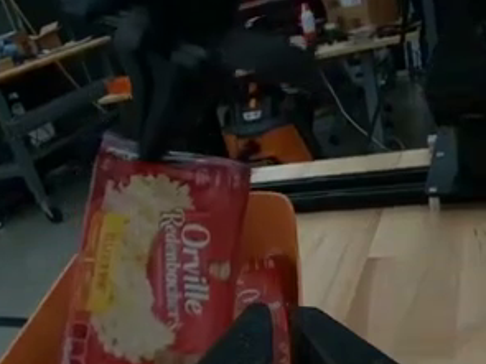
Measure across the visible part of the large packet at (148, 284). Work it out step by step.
Physical span: about 9.8 cm
Edge pixels: (75, 273), (233, 297)
Span in the image = sqrt((233 - 75)^2 + (297 - 273)^2) = 160 px
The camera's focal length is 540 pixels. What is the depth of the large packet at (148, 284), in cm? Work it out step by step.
Distance = focal length * physical span / span in the image = 540 * 9.8 / 160 = 33.1 cm
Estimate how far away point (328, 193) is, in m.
0.682
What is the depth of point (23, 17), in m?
4.302
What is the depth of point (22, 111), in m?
3.529
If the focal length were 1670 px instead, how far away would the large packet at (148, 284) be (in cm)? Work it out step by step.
Distance = focal length * physical span / span in the image = 1670 * 9.8 / 160 = 102.3 cm
